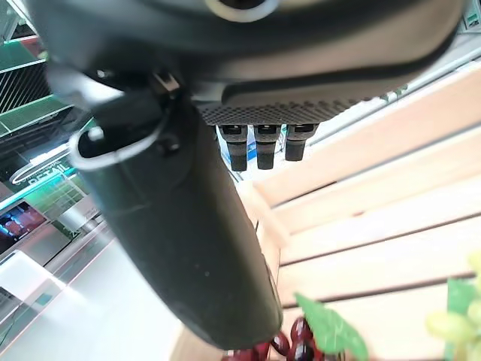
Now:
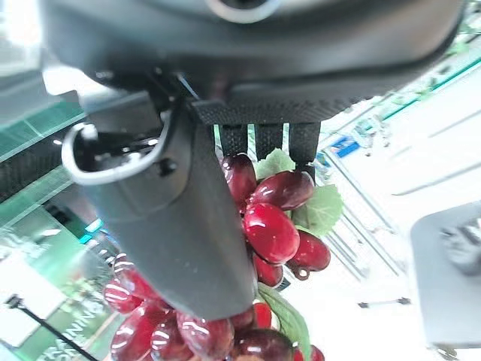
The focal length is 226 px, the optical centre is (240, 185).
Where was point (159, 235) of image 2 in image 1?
moved
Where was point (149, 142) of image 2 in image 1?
moved
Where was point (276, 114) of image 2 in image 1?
on the gripper
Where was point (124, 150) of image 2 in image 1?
moved
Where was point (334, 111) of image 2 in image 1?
on the gripper
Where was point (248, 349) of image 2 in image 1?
out of view
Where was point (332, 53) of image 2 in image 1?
on the gripper
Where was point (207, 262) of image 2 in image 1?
moved
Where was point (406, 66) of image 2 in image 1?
on the gripper
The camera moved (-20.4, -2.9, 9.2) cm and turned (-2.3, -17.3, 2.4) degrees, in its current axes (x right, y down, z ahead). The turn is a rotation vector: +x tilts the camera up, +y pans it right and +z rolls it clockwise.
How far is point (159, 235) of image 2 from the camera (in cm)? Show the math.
Same point in image 1: it moved, so can't triangulate
Depth ≈ 5.5 cm
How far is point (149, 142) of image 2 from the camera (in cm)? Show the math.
Same point in image 1: it moved, so can't triangulate
Depth ≈ 5.4 cm
